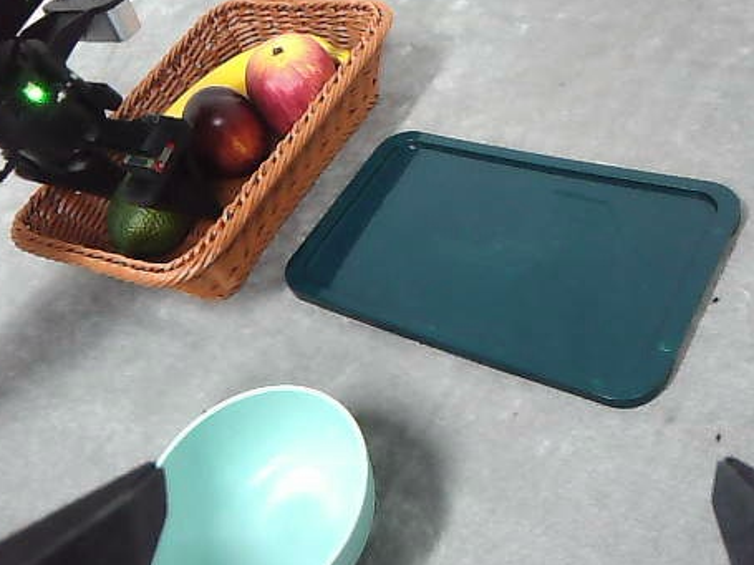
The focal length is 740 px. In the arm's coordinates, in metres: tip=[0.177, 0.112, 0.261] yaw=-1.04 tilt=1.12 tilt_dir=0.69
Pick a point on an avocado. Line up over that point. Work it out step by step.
Avocado: pixel (149, 226)
Spot straight below the gripper: below the picture
Offset right in the picture ≈ -0.263 m
Offset up in the picture ≈ 0.322 m
Picture right, in the arm's axes = (cos(yaw), sin(yaw)) = (cos(-1.04), sin(-1.04)) = (0.506, -0.862)
Picture up, in the arm's axes = (-sin(yaw), cos(yaw)) = (0.862, 0.506)
Move = offset right · picture right + offset up · picture up = -0.263 · (0.506, -0.862) + 0.322 · (0.862, 0.506) = (0.144, 0.390) m
Target = tip + move = (0.177, 0.112) + (0.144, 0.390) = (0.321, 0.502) m
Distance to move = √(0.144² + 0.390²) = 0.416 m
Lined up to begin with (within 0.02 m)? 0.416 ≥ 0.02, so no
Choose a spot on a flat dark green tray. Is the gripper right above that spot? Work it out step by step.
Flat dark green tray: pixel (519, 257)
Spot straight below the gripper: below the picture
Offset right in the picture ≈ -0.021 m
Offset up in the picture ≈ 0.273 m
Picture right, in the arm's axes = (cos(yaw), sin(yaw)) = (cos(-1.04), sin(-1.04)) = (0.506, -0.862)
Picture up, in the arm's axes = (-sin(yaw), cos(yaw)) = (0.862, 0.506)
Move = offset right · picture right + offset up · picture up = -0.021 · (0.506, -0.862) + 0.273 · (0.862, 0.506) = (0.225, 0.156) m
Target = tip + move = (0.177, 0.112) + (0.225, 0.156) = (0.402, 0.268) m
Distance to move = √(0.225² + 0.156²) = 0.274 m
Lined up (within 0.02 m)? 0.274 ≥ 0.02, so no
